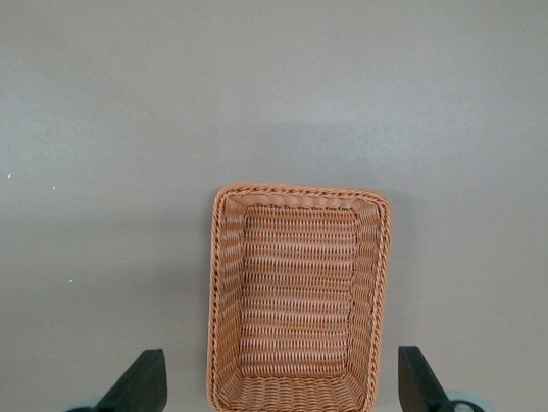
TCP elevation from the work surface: 17.0 in
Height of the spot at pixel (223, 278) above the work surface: 1.9 in
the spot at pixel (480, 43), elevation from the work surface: 0.0 in
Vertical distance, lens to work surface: 23.1 in
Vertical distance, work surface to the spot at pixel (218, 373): 2.1 in
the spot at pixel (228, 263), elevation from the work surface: 1.5 in
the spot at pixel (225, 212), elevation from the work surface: 1.8 in
